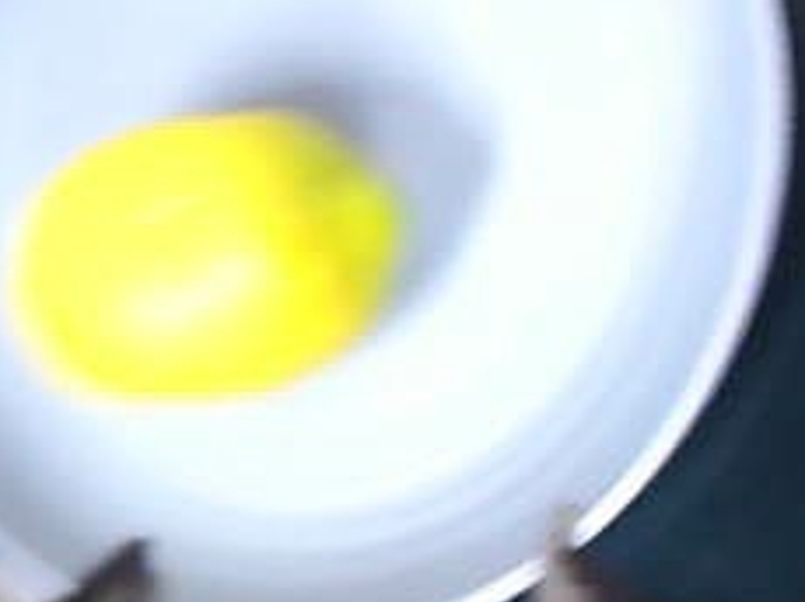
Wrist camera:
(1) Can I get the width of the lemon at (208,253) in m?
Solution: 0.047 metres
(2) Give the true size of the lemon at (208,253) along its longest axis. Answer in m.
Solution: 0.068 metres
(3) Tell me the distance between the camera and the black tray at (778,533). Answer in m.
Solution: 0.273 metres
